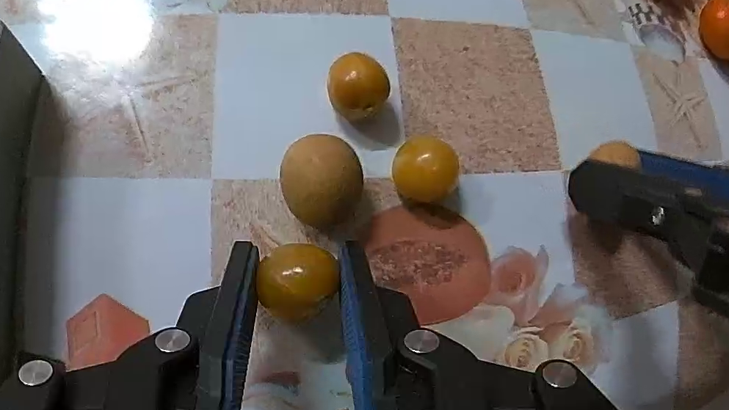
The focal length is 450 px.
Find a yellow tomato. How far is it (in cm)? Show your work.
Position in the image: (296, 281)
Endpoints: (266, 308), (327, 251)
Size in pixels = √((327 − 266)² + (308 − 251)²) = 83 px
Real size ≈ 2.1 cm
Depth = focal length × real size ÷ size in pixels = 450 × 2.1 ÷ 83 = 11.4 cm
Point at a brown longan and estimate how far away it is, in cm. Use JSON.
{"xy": [320, 180], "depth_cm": 12.7}
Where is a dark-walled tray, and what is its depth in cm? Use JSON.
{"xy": [0, 166], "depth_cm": 12.2}
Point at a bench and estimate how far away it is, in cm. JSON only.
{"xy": [310, 47], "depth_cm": 16.3}
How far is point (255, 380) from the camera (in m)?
0.126
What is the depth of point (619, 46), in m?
0.180
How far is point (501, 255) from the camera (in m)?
0.144
